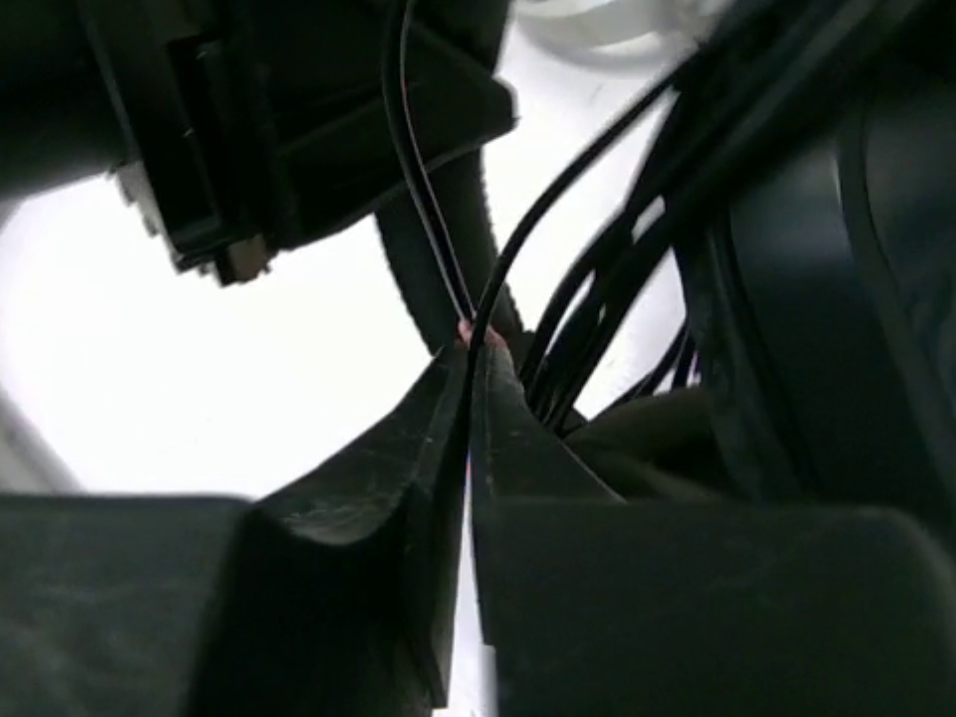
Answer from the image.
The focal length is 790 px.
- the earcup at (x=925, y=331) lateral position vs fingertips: Right 6 centimetres.
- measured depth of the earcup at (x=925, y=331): 11 centimetres.
